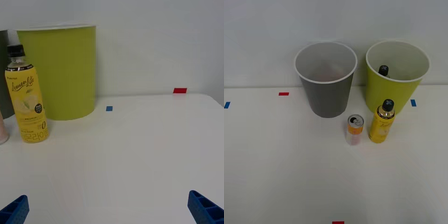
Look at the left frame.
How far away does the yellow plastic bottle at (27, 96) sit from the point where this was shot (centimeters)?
44.4 centimeters.
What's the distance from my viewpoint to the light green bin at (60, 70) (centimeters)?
52.1 centimeters.
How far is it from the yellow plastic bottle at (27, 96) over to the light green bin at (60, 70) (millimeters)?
120 millimeters.
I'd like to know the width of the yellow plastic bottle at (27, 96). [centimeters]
6.2 centimeters.
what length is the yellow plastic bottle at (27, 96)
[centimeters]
20.4 centimeters.
